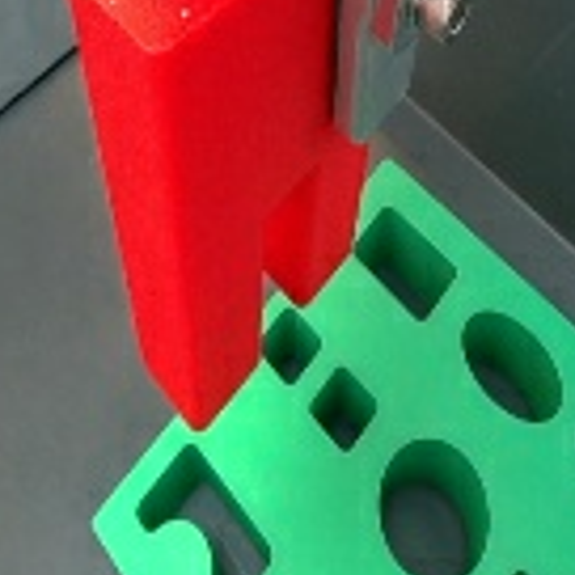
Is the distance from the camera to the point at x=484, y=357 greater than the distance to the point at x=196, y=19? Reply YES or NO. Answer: YES.
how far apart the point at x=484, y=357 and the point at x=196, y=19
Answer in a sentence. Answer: My estimate is 322 mm.
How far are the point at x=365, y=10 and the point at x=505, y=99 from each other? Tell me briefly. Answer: About 338 mm, straight-line.
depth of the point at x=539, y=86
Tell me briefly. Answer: Depth: 406 mm.
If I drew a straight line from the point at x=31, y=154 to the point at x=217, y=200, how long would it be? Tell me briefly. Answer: About 389 mm, straight-line.
